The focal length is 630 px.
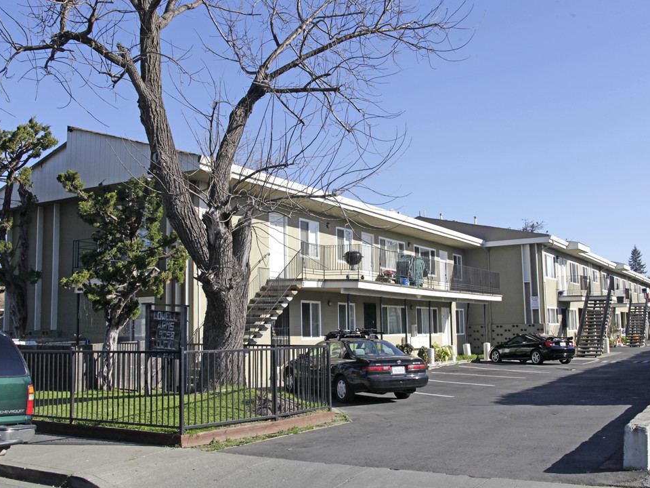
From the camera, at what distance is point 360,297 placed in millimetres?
25239

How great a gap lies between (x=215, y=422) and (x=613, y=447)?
5.63m

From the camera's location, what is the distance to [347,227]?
2476 centimetres

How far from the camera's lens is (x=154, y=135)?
11.7 m

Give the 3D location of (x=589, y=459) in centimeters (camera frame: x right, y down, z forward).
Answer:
(328, 267, 779)

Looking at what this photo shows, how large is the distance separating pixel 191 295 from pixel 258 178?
7342 mm

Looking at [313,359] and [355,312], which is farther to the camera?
[355,312]

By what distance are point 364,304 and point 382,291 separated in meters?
3.21

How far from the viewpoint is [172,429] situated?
936 cm

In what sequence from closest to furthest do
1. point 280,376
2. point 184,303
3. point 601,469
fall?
point 601,469 → point 280,376 → point 184,303

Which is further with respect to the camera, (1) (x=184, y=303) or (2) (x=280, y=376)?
(1) (x=184, y=303)

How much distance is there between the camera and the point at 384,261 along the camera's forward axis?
2498 cm

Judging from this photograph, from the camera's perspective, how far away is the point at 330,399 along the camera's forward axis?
466 inches

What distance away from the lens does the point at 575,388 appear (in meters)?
16.6

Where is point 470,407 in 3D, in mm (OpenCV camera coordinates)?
(3113, 3505, 13497)

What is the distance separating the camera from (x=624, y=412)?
38.7ft

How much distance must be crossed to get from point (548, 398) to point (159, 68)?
11165 mm

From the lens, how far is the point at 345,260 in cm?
2228

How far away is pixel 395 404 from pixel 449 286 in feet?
53.7

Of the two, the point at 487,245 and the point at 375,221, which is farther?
the point at 487,245

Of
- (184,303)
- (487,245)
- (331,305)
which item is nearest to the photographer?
(184,303)

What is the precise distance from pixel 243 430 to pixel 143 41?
7385 mm

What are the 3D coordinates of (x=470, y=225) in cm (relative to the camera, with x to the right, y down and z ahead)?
(840, -107, 3624)
